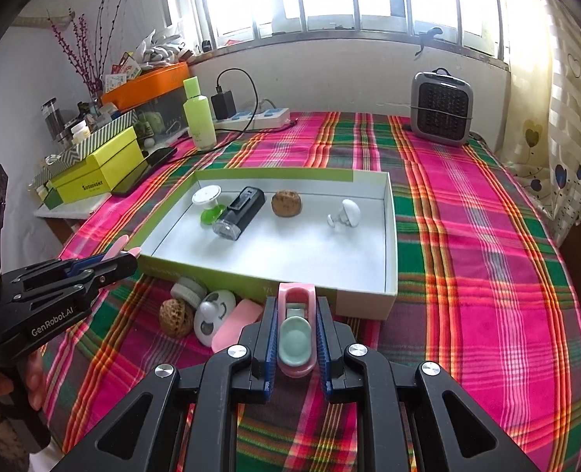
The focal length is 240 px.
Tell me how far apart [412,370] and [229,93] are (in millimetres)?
607

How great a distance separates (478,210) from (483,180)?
0.315ft

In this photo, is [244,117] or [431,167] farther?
[244,117]

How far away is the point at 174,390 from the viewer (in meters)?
0.059

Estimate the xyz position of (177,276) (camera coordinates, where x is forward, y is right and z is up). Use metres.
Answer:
(0.191, -0.098, -0.035)

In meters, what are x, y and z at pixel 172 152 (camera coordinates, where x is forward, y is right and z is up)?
(0.442, -0.250, 0.179)

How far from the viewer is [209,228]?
0.257 meters

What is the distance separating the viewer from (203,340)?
0.153 m

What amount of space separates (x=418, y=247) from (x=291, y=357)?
0.161 meters

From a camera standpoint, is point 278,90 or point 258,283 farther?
point 278,90

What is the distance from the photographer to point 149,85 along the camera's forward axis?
0.460 meters

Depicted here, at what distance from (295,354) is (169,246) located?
0.205 m

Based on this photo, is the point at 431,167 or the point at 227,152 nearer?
the point at 431,167

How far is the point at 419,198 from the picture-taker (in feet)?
0.821

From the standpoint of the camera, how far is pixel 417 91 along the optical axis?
32.3cm

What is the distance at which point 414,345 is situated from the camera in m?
0.139

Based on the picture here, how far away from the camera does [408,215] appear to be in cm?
23.2
